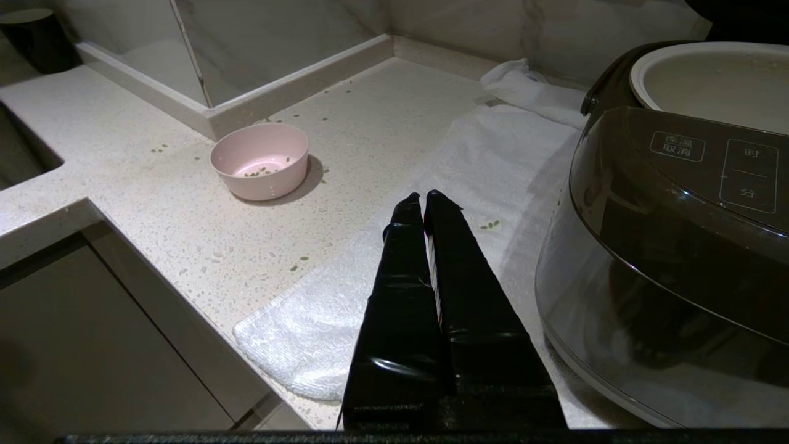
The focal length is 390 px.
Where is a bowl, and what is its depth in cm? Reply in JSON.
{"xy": [259, 160], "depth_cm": 53.6}
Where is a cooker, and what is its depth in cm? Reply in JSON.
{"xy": [671, 246], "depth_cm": 17.4}
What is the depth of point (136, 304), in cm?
63.3
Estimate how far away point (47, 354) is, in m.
0.559
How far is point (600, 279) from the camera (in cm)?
21.3
